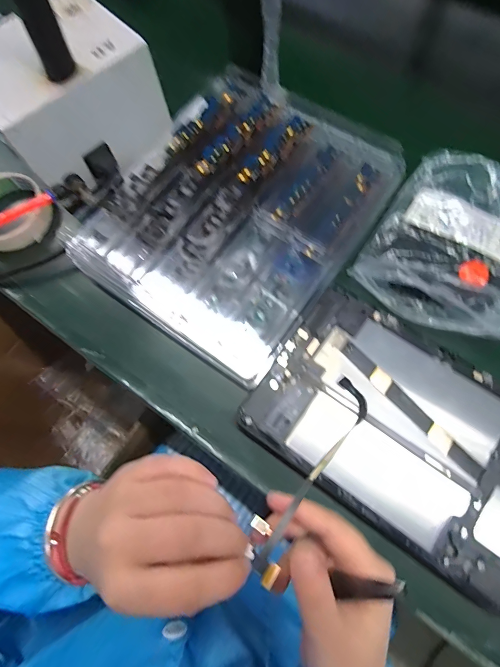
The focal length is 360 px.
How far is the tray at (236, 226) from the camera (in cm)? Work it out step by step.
Edges: (316, 105), (154, 324)
Physical size ≈ 26.9 cm
Size in the image = √((316 - 154)² + (324 - 105)²) = 272 px
Distance = focal length × physical size / size in the image = 360 × 26.9 / 272 = 35.6 cm
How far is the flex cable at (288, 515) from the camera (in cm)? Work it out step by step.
Edges: (358, 390), (261, 580)
Physical size ≈ 12.4 cm
Size in the image = √((358 - 261)² + (580 - 390)²) = 213 px
Distance = focal length × physical size / size in the image = 360 × 12.4 / 213 = 21.0 cm
